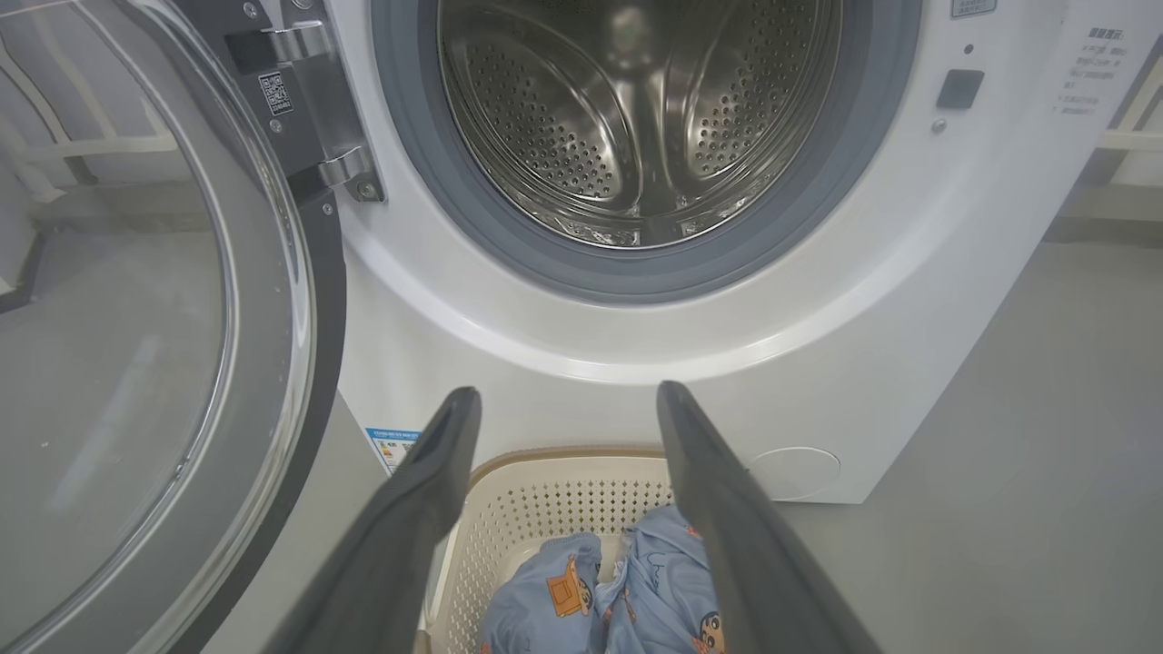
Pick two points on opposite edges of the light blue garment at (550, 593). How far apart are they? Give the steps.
True span: about 9.0 cm
Edges: (494, 593), (591, 593)
Span in the image = 591 - 494 = 97 px
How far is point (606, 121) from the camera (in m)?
0.59
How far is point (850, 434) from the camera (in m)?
0.44
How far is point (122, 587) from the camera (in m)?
0.17
